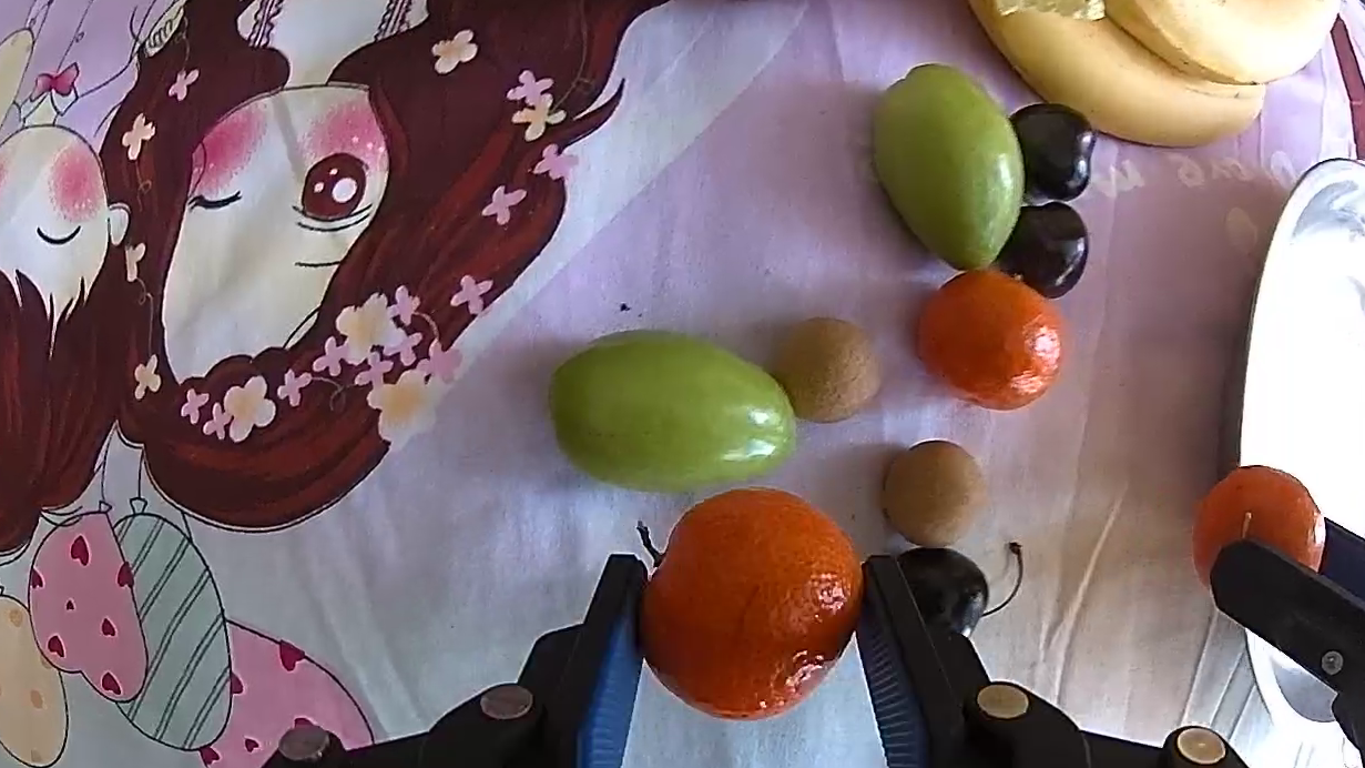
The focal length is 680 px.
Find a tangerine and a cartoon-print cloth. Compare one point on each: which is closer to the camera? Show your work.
Tangerine: pixel (751, 602), depth ≈ 10.1 cm
Cartoon-print cloth: pixel (271, 147), depth ≈ 14.9 cm
Comparison: 10.1 < 14.9
Closer to the camera: tangerine
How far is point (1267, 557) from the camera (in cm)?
11.2
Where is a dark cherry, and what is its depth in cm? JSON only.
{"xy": [1053, 137], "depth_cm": 17.3}
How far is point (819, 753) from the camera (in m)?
0.169
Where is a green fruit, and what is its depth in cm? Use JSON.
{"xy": [948, 161], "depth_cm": 15.4}
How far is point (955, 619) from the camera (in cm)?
16.0
